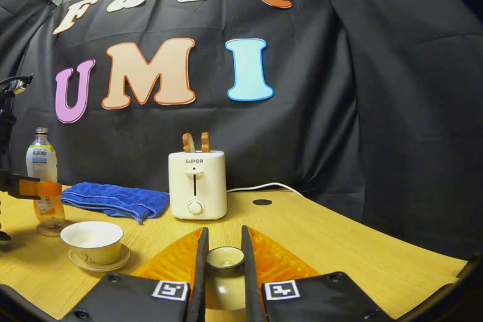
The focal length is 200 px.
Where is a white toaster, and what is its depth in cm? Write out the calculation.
Location: (197, 184)
Opposite edges: (169, 186), (225, 184)
Span in the image = sqrt((225 - 169)^2 + (186 - 184)^2) = 56 px
True span ≈ 12.6 cm
Distance from the camera = focal length * true span / span in the image = 200 * 12.6 / 56 = 45.0 cm
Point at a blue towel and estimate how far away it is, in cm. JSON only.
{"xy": [114, 200], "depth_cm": 44.0}
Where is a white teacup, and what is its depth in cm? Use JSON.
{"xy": [92, 240], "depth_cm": 19.3}
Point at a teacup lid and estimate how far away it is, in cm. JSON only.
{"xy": [225, 258], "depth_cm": 11.0}
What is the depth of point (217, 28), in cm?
75.7
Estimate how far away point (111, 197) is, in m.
0.453
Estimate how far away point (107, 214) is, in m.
0.392
